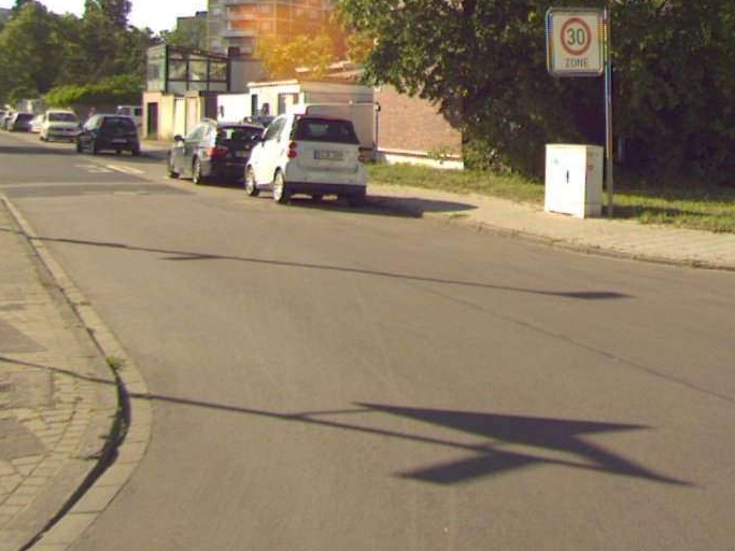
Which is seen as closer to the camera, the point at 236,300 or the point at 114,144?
the point at 236,300

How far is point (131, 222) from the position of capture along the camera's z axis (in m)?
14.8

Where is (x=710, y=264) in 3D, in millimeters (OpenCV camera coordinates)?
(3736, -102, 11401)

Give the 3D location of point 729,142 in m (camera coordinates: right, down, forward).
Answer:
(9.38, -3.24, 26.78)

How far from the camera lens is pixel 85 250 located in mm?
12046

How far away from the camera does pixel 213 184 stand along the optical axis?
75.9ft

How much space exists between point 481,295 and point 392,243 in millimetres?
3736

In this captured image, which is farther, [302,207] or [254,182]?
[254,182]

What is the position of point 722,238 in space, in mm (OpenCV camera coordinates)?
(4326, -405, 12717)

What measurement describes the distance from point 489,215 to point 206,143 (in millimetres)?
9426

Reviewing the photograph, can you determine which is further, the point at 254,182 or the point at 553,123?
the point at 553,123

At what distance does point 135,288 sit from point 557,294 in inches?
143

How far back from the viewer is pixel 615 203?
1558 cm

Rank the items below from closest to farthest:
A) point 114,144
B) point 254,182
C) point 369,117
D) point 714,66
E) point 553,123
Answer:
point 254,182
point 553,123
point 714,66
point 369,117
point 114,144

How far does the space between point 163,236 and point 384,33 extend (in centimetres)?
962

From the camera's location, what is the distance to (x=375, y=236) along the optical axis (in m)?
13.4

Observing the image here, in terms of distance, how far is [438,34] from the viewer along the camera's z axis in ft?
66.0

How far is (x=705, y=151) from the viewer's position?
962 inches

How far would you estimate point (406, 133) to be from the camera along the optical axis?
2711 cm

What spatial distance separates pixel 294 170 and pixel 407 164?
813 centimetres

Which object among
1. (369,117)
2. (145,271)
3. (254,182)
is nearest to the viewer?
(145,271)

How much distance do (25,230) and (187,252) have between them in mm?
3096

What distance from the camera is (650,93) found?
18686 millimetres
